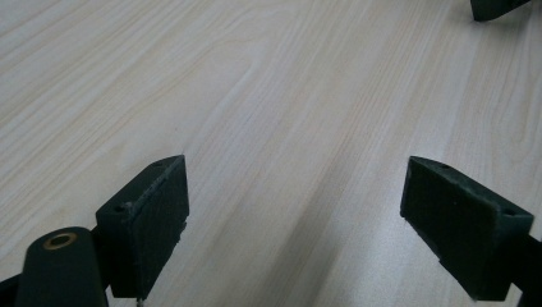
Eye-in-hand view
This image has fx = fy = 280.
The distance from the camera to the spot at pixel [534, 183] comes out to 15 centimeters.
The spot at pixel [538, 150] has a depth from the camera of 16 centimeters.
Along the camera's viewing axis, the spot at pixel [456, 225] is 7 centimeters out.
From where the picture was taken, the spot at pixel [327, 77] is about 17 centimeters away.
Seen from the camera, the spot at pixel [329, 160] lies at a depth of 15 centimeters.
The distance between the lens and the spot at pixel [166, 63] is 17 centimeters.
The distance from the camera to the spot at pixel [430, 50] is 19 centimeters.
